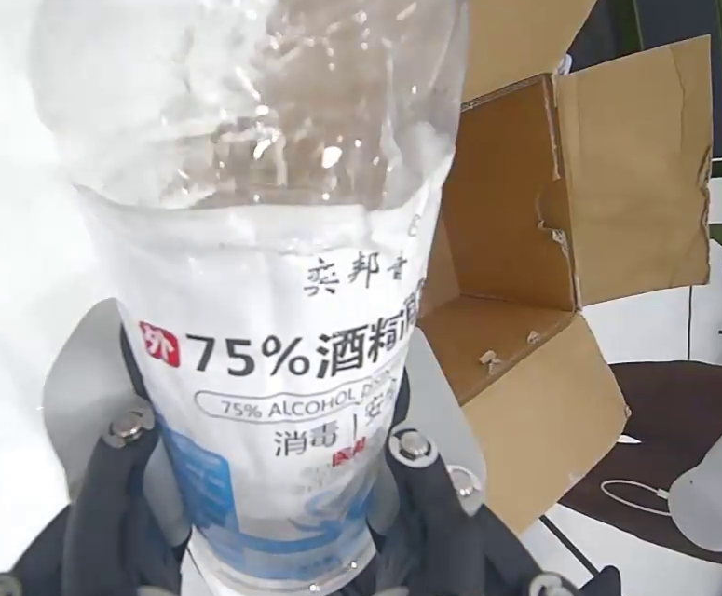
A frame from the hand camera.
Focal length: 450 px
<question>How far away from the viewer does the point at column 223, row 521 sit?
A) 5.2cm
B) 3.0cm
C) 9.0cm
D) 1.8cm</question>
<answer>C)</answer>
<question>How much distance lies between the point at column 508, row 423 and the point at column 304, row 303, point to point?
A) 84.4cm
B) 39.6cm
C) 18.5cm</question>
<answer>B)</answer>
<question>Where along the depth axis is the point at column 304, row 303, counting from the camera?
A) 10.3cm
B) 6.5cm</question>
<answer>B)</answer>
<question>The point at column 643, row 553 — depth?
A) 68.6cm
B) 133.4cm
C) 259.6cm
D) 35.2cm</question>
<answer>C)</answer>
